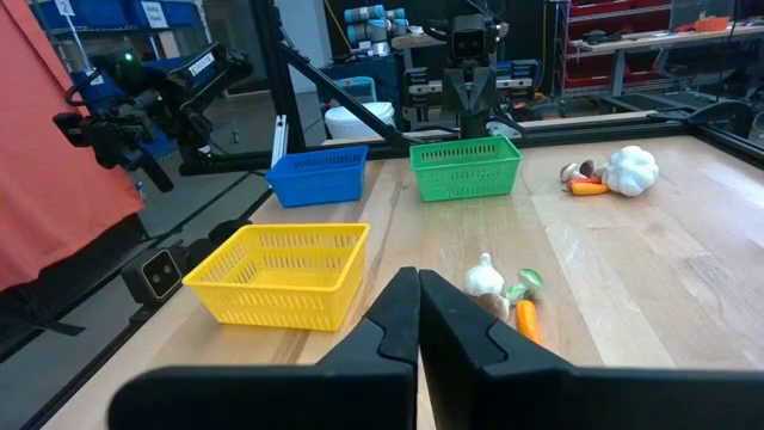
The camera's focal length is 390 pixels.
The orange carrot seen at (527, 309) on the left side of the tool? No.
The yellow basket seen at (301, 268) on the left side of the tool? Yes.
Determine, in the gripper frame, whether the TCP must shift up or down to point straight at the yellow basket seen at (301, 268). Down.
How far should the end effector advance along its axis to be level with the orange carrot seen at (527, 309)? 7 in.
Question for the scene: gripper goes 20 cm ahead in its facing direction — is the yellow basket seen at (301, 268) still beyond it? Yes.
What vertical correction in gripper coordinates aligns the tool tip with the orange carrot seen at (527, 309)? Down by 5 in.
